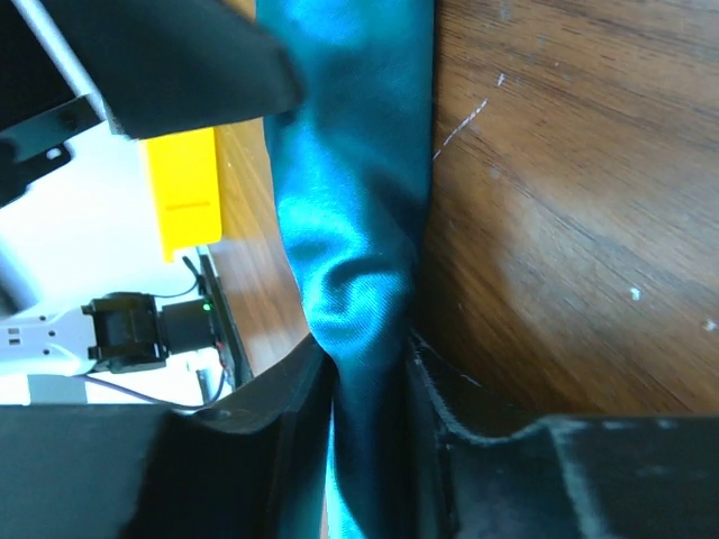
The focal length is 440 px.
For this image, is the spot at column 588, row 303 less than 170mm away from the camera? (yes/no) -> yes
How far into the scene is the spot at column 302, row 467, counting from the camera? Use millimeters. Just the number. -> 81
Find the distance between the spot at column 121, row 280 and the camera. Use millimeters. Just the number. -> 792
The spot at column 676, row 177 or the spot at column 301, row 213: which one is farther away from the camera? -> spot at column 301, row 213
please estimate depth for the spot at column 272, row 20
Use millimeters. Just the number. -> 113
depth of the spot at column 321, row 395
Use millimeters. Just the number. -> 105
